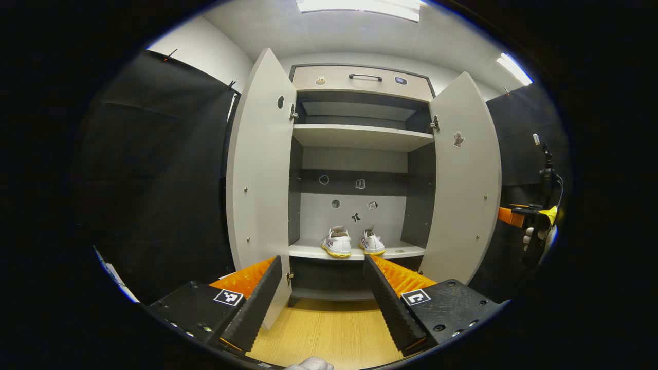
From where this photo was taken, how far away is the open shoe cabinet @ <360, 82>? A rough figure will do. Approx. 443 millimetres.
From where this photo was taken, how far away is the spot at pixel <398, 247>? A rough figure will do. Approx. 538 millimetres.
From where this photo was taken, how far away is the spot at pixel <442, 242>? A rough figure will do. Approx. 375 millimetres.
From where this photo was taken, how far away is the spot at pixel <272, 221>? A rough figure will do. Approx. 370 millimetres.
